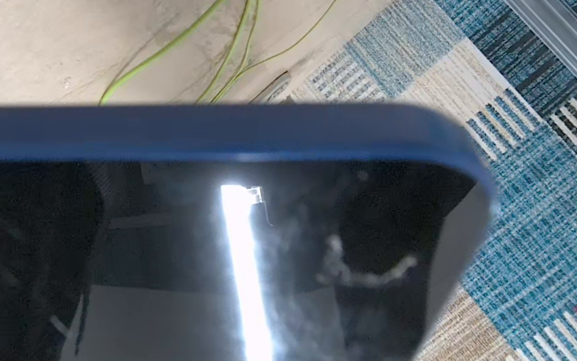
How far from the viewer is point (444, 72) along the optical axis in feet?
2.152

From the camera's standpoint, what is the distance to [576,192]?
0.654 m

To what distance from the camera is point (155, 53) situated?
21.0cm

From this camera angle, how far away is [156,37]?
197mm

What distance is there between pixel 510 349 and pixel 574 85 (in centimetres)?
33.2

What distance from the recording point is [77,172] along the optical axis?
0.142ft

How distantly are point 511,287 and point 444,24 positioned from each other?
34.0 cm

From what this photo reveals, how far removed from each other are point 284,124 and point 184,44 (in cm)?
19.7

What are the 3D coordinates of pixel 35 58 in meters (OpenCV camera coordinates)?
(-0.088, -0.039, 0.143)

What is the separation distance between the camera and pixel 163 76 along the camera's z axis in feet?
0.792

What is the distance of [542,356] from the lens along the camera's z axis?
666 mm

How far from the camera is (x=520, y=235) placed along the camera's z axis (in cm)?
66.1

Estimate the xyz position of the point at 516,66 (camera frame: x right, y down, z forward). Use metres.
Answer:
(0.294, -0.144, 0.650)

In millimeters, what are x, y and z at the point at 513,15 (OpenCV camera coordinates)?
(291, -208, 645)

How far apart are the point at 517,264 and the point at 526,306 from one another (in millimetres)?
52

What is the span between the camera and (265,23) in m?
0.295

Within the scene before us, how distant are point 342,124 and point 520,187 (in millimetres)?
677
